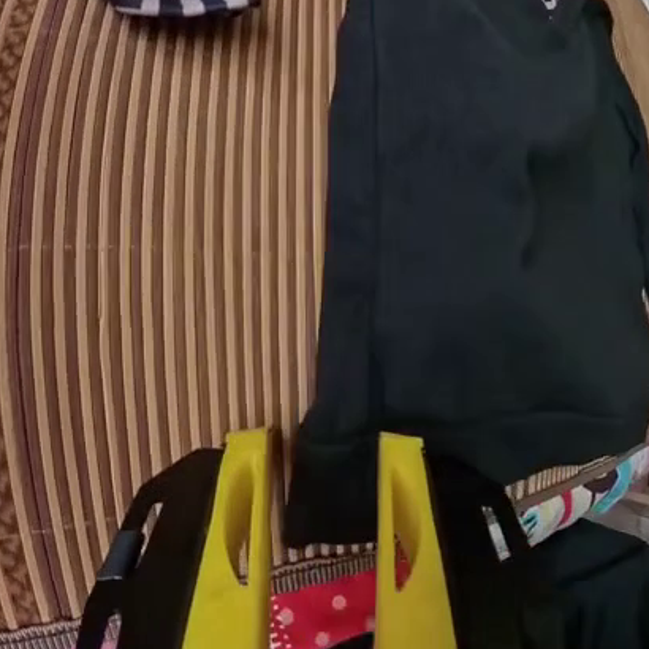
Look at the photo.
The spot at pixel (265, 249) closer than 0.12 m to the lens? No.
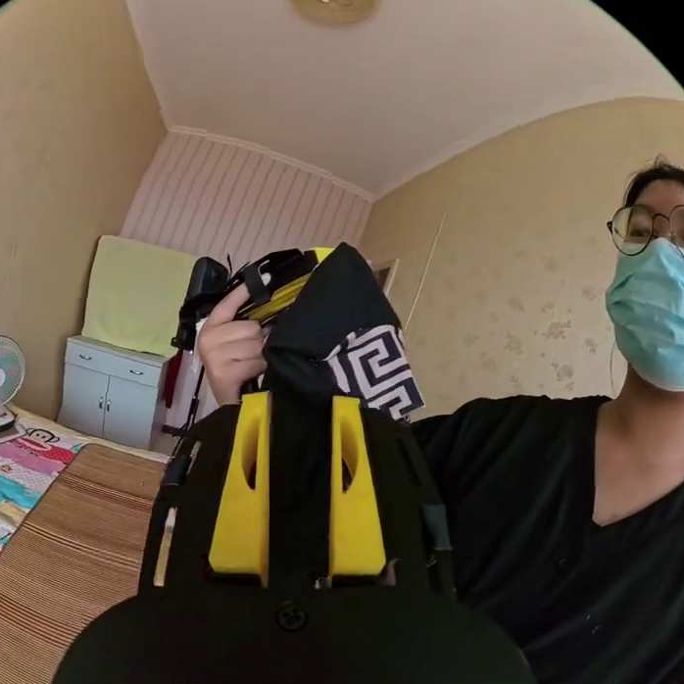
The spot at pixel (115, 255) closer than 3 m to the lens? Yes.
